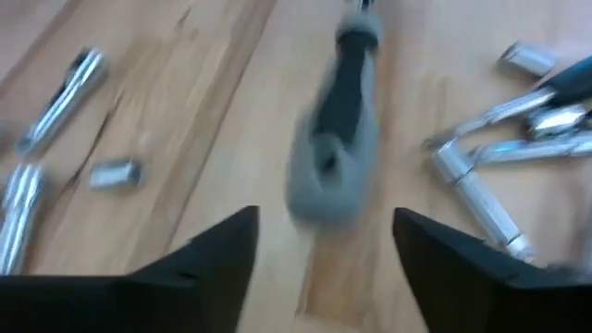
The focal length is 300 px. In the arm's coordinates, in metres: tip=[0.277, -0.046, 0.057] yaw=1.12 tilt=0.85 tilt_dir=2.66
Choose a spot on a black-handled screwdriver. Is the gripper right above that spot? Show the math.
Black-handled screwdriver: pixel (566, 89)
Where the gripper would land: (316, 253)
Offset right in the picture: about 0.148 m
Offset up in the picture: about 0.089 m
Picture right, in the arm's axes = (cos(yaw), sin(yaw)) = (cos(1.12), sin(1.12)) = (0.436, 0.900)
Picture up, in the arm's axes = (-sin(yaw), cos(yaw)) = (-0.900, 0.436)
Move = offset right * picture right + offset up * picture up = 0.148 * (0.436, 0.900) + 0.089 * (-0.900, 0.436) = (-0.016, 0.172) m
New position = tip + move = (0.277, -0.046) + (-0.016, 0.172) = (0.261, 0.126) m
Length of the move = sqrt((-0.016)^2 + 0.172^2) = 0.173 m
Lined up (within 0.02 m)? 0.173 >= 0.02, so no
